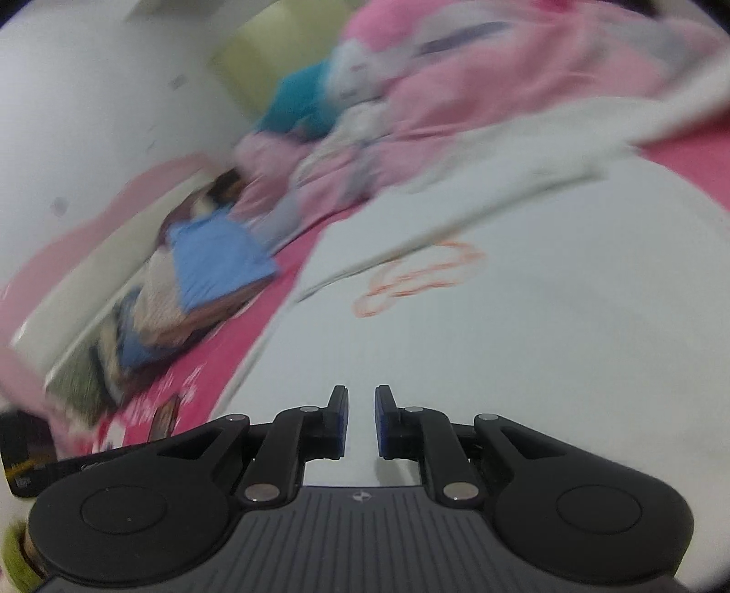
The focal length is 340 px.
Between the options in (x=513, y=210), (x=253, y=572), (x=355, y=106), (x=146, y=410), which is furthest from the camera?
(x=355, y=106)

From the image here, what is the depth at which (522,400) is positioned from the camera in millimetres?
166

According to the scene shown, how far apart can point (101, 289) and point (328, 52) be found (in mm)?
1838

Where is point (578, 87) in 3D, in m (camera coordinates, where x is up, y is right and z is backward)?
(0.348, 0.330, -0.365)

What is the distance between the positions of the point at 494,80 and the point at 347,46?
483 mm

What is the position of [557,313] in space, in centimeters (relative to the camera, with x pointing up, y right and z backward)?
(0.0, 12.1, -19.2)

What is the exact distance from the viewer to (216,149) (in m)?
1.691

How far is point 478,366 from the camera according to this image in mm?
204

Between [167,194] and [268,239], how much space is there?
923mm

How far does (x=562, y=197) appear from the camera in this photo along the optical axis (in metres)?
0.274

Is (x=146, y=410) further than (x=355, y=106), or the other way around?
(x=355, y=106)

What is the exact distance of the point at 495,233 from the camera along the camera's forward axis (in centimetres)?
30.4

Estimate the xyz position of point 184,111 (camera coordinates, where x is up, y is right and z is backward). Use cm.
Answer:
(118.8, -105.5, -155.4)

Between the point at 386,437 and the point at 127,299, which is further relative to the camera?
the point at 127,299

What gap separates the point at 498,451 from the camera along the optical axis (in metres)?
0.069

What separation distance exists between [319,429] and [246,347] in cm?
40.8

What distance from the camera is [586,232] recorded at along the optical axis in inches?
8.74

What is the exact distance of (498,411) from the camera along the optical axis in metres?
0.171

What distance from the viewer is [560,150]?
0.326 metres

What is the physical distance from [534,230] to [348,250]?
26.8cm

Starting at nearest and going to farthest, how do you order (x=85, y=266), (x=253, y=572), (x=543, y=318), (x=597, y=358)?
(x=253, y=572), (x=597, y=358), (x=543, y=318), (x=85, y=266)

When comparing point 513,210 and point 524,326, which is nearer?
point 524,326

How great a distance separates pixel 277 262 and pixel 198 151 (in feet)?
4.397
